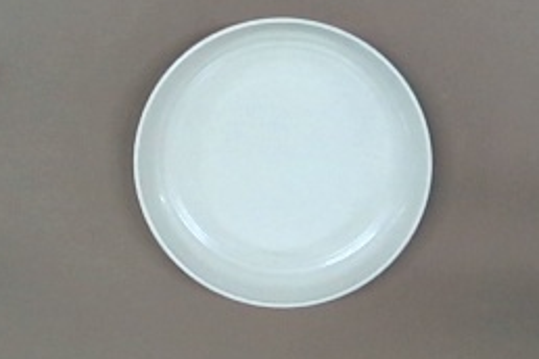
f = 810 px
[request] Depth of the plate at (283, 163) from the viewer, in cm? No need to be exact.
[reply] about 56 centimetres
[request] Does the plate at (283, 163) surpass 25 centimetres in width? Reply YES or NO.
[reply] NO
